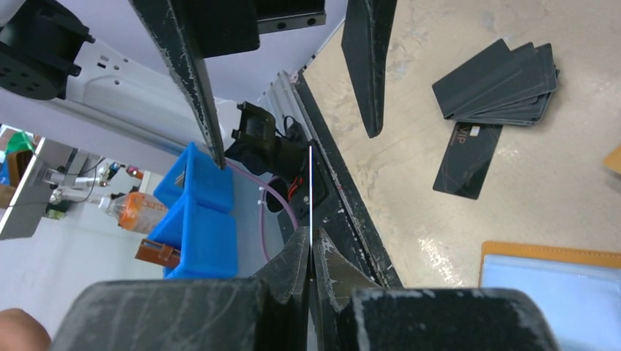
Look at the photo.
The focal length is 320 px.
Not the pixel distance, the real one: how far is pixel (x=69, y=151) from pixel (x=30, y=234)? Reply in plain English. The actual distance between pixel (x=69, y=151) and pixel (x=30, y=234) is close to 32.3 cm.
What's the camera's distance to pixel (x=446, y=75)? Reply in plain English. Measured from the camera, pixel (x=446, y=75) is 37.3 cm away.
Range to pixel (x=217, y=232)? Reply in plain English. The z-distance from the camera to pixel (x=217, y=232) is 61.8 cm.
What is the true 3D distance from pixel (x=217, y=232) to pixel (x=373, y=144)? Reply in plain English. Measured point to point, pixel (x=217, y=232) and pixel (x=373, y=144) are 35.2 cm apart.
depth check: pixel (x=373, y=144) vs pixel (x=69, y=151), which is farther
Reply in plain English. Given pixel (x=373, y=144) and pixel (x=69, y=151), the farther one from the lens is pixel (x=69, y=151).
